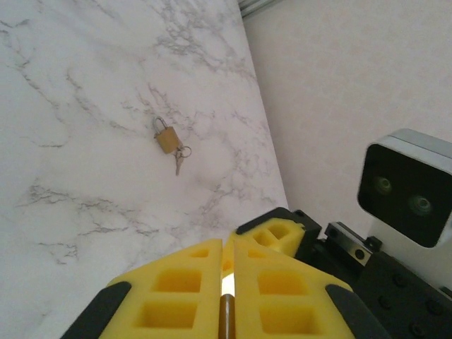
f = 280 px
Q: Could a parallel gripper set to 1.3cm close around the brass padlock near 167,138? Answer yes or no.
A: no
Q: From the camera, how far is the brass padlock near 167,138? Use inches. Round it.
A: 12in
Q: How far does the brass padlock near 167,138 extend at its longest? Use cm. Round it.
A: 4cm
